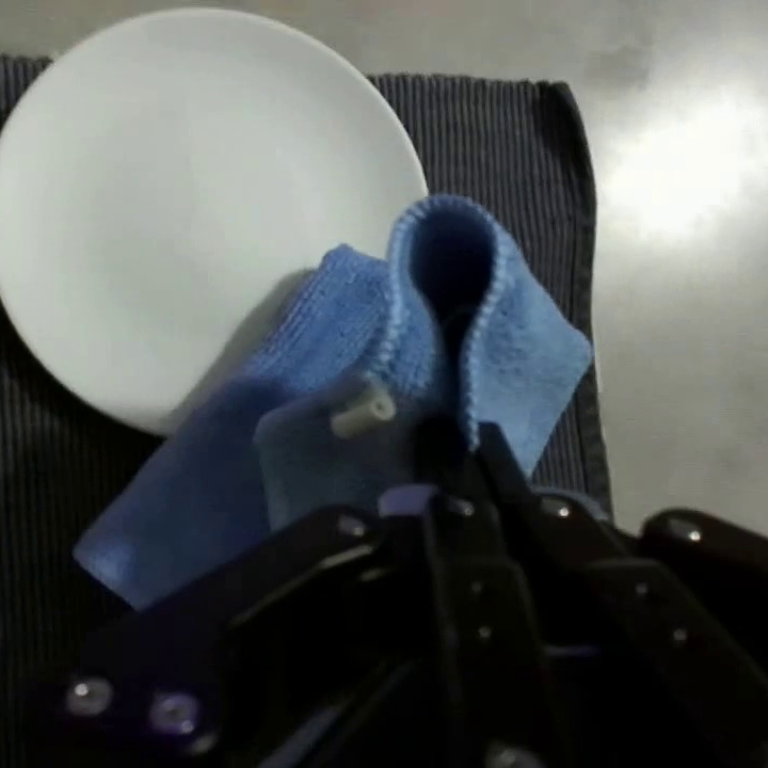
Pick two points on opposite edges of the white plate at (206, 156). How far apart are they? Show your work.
Actual span ≈ 13.6 cm
Edge pixels: (16, 328), (338, 56)
Apparent span = √((338 − 16)² + (328 − 56)²) = 422 px
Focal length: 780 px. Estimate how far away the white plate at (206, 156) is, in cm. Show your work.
Depth = focal length × actual span ÷ apparent span = 780 × 13.6 ÷ 422 = 25.1 cm
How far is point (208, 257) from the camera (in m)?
0.254
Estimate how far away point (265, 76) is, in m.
0.257
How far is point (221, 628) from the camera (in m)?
0.096
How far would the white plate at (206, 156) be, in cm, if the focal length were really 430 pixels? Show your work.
Depth = focal length × actual span ÷ apparent span = 430 × 13.6 ÷ 422 = 13.9 cm
